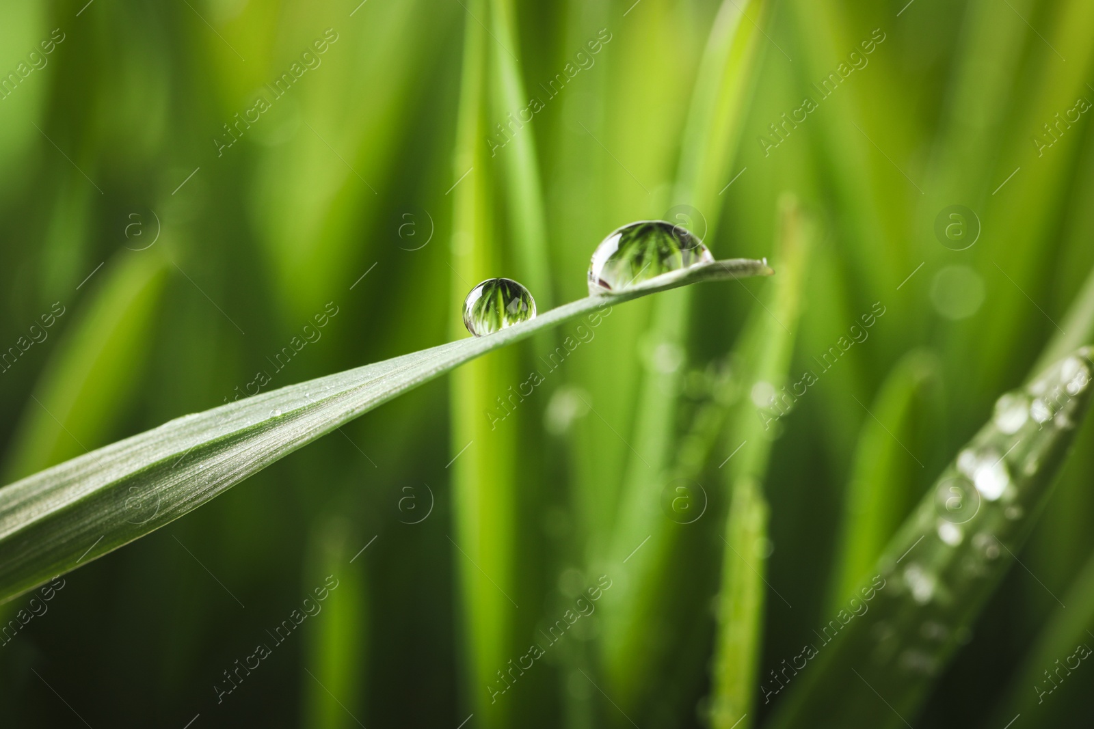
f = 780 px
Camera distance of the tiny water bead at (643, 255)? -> Depth: 2.9 cm.
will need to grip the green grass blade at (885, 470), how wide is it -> Approximately 0.3 cm.
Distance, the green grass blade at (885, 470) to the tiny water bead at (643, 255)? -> My estimate is 1.7 cm.
